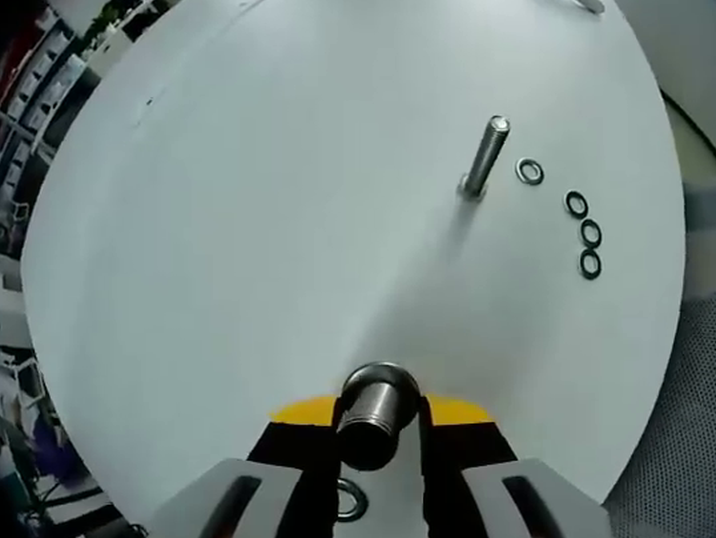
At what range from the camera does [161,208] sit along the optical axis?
0.626ft

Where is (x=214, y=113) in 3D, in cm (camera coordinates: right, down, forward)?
(-13.2, -13.9, 20.3)

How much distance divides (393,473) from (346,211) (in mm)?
152

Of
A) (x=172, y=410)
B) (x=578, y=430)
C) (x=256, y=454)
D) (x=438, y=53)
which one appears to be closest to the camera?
(x=256, y=454)

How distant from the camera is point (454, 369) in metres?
0.132

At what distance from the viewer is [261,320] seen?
0.509 feet

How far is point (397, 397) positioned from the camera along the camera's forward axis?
0.116 m

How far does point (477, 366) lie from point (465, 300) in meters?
0.036

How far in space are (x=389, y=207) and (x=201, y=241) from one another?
12.9 cm

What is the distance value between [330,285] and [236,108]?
179 millimetres

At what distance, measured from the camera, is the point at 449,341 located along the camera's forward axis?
135 mm

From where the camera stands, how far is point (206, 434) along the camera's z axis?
147 millimetres

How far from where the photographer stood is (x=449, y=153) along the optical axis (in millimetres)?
155

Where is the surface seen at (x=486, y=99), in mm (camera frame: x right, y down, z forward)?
(90, -123, 160)

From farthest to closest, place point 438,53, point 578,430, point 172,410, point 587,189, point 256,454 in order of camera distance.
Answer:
point 438,53 → point 172,410 → point 587,189 → point 578,430 → point 256,454

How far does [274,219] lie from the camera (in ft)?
0.546

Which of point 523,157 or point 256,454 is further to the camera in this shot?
point 523,157

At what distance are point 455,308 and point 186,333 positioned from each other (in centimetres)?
17.1

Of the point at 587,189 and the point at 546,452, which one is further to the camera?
the point at 587,189

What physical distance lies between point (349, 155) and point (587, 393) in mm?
209

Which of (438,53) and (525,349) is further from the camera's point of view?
(438,53)

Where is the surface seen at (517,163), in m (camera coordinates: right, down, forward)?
(0.098, -0.067, 0.147)

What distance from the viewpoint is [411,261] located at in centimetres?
14.7
